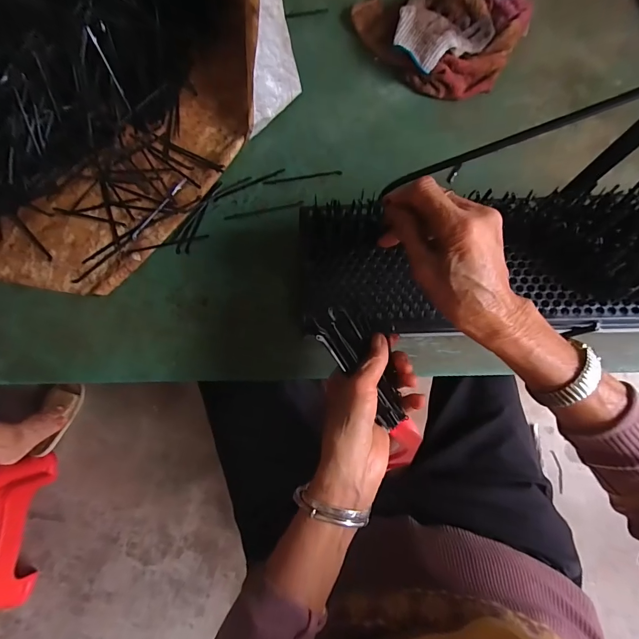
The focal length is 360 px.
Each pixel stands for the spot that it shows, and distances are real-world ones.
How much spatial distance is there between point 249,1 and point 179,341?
16.25 inches

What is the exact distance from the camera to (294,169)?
519 mm

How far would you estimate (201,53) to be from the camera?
21.51 inches

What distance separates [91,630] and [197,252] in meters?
1.049

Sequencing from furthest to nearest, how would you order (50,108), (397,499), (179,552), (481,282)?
(179,552) > (50,108) > (397,499) > (481,282)

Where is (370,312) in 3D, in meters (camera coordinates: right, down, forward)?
(0.055, -0.008, 0.394)

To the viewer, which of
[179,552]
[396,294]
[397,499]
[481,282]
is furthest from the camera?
[179,552]

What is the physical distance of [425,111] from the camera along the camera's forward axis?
0.537 metres

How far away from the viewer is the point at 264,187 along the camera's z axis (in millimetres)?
514

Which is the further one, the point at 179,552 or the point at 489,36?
the point at 179,552

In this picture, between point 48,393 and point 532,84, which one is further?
point 48,393

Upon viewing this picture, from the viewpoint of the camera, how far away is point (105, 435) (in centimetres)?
101.1

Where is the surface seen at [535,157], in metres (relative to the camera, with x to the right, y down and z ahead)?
(0.318, -0.240, 0.537)

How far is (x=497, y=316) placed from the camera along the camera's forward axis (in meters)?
0.271

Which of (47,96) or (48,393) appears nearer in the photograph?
(47,96)

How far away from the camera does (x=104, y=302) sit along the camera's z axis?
0.477m

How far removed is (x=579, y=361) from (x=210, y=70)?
60.4 cm

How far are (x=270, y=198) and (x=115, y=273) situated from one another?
233 mm

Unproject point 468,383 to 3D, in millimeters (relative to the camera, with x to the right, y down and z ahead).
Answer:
(218, 94, 540)

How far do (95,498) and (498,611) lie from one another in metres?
1.057

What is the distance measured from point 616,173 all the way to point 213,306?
1.966 feet

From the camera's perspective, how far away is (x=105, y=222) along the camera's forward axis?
1.628ft

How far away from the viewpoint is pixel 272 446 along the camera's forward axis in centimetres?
48.4
